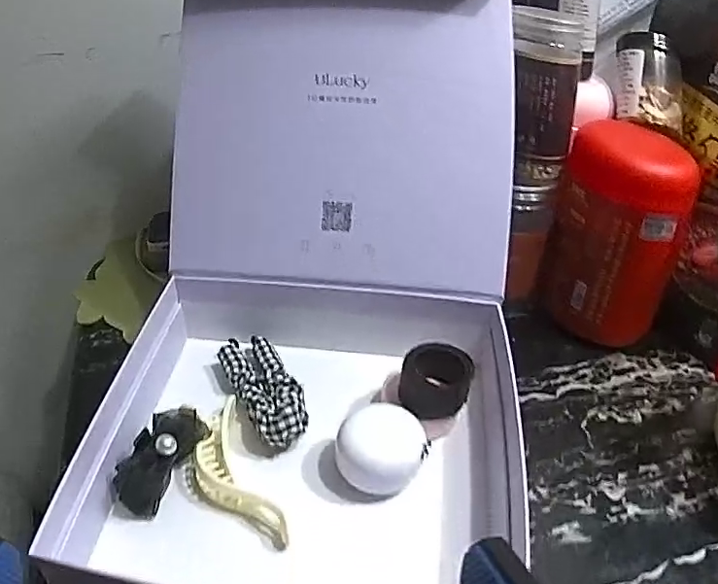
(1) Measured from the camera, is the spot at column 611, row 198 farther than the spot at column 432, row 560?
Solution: Yes.
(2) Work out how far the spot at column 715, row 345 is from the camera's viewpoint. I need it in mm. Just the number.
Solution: 427
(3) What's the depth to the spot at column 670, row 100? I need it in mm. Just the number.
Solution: 417
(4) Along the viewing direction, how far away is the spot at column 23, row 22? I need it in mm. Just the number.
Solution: 402
